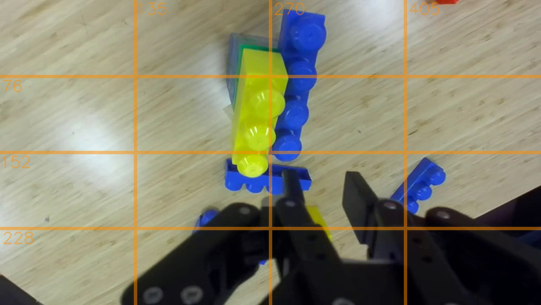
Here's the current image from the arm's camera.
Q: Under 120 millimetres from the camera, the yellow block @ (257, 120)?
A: no
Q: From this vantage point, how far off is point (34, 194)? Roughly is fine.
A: 431 millimetres
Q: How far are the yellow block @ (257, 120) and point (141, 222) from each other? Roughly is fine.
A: 331 millimetres
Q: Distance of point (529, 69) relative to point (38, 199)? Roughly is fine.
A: 742 millimetres
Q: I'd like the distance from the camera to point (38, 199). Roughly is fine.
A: 434 millimetres
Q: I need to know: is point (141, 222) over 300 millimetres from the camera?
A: yes
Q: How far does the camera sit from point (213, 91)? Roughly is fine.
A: 409 millimetres
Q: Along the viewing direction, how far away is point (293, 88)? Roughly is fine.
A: 258 millimetres
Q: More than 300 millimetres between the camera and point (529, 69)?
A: yes
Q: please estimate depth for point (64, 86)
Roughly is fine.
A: 377 millimetres
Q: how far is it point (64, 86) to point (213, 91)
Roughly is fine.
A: 176 millimetres
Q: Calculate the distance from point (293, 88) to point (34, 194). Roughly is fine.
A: 403 millimetres
